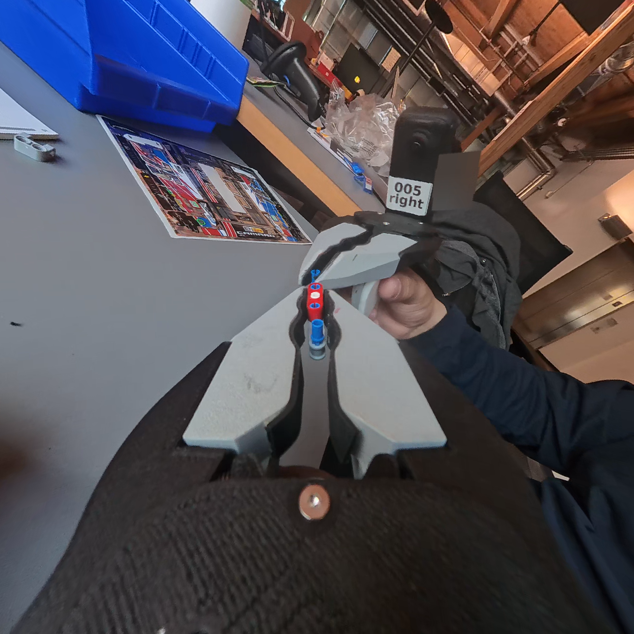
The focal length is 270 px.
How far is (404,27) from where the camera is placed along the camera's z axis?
4547 millimetres

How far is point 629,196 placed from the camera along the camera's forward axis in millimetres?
3958

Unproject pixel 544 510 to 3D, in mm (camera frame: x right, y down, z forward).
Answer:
(196, 166, 229)

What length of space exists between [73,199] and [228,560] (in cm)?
23.5

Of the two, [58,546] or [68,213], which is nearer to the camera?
[58,546]

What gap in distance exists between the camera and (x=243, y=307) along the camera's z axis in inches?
8.56

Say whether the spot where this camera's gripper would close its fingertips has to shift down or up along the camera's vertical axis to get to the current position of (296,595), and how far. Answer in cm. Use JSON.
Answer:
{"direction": "down", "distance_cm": 5.6}

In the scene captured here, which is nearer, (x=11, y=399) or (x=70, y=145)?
(x=11, y=399)

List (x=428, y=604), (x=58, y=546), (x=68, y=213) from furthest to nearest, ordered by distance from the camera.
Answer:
(x=68, y=213), (x=58, y=546), (x=428, y=604)

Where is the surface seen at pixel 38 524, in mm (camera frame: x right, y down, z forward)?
(-96, 72, 92)

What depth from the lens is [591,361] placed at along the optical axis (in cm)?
403.4

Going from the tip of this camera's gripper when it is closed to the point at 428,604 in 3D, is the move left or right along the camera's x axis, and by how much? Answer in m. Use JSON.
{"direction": "right", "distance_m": 0.017}

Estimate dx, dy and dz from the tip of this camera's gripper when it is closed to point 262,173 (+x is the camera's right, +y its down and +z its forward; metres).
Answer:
(-0.087, -0.214, 0.272)

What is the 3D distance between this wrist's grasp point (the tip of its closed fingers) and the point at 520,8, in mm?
7033

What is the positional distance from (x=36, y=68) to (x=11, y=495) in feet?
1.11

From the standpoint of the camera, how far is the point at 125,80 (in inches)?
9.18

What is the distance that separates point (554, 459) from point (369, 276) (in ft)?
1.08

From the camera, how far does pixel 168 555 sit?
43mm

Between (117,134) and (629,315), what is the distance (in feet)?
20.35

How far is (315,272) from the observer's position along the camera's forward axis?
5.97 inches

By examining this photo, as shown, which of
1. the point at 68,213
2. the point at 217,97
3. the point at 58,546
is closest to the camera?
the point at 58,546

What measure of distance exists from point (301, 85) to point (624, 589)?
2.739ft

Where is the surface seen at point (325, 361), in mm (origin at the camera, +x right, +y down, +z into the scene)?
(7, 40, 238)

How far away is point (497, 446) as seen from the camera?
63mm

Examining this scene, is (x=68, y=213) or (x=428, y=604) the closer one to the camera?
(x=428, y=604)

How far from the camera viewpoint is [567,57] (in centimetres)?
372.5

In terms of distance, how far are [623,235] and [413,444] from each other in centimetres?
614.8
